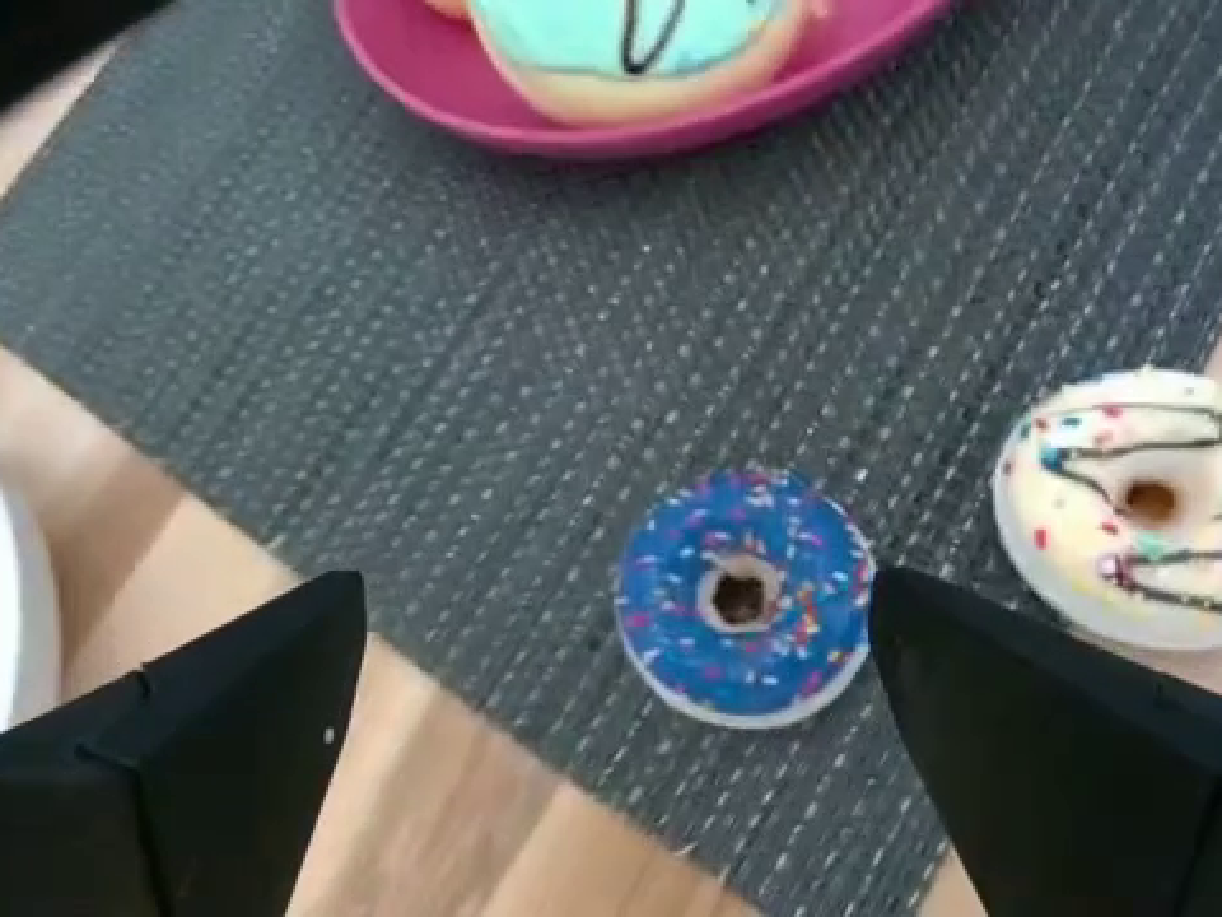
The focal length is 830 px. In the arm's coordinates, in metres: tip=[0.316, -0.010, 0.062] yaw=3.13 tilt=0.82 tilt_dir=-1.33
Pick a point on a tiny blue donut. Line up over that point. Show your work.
Tiny blue donut: pixel (744, 592)
Going straight down, the gripper lands at: (673, 676)
Gap right in the picture ≈ 0.014 m
Gap up in the picture ≈ 0.017 m
Picture right, in the arm's axes = (cos(yaw), sin(yaw)) = (cos(3.13), sin(3.13)) = (-1.000, 0.012)
Picture up, in the arm's axes = (-sin(yaw), cos(yaw)) = (-0.012, -1.000)
Move = gap right × picture right + gap up × picture up = 0.014 × (-1.000, 0.012) + 0.017 × (-0.012, -1.000) = (-0.014, -0.017) m
Target = tip + move = (0.316, -0.010) + (-0.014, -0.017) = (0.302, -0.027) m
Distance to move = √((-0.014)² + (-0.017)²) = 0.022 m
Already lined up (within 0.02 m)? 0.022 ≥ 0.02, so no
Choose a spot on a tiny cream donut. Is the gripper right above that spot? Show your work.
Tiny cream donut: pixel (1159, 505)
Going straight down, the gripper lands at: (673, 676)
Gap right in the picture ≈ 0.086 m
Gap up in the picture ≈ 0.024 m
Picture right, in the arm's axes = (cos(yaw), sin(yaw)) = (cos(3.13), sin(3.13)) = (-1.000, 0.012)
Picture up, in the arm's axes = (-sin(yaw), cos(yaw)) = (-0.012, -1.000)
Move = gap right × picture right + gap up × picture up = 0.086 × (-1.000, 0.012) + 0.024 × (-0.012, -1.000) = (-0.086, -0.023) m
Target = tip + move = (0.316, -0.010) + (-0.086, -0.023) = (0.230, -0.033) m
Distance to move = √((-0.086)² + (-0.023)²) = 0.089 m
Lined up (within 0.02 m)? 0.089 ≥ 0.02, so no
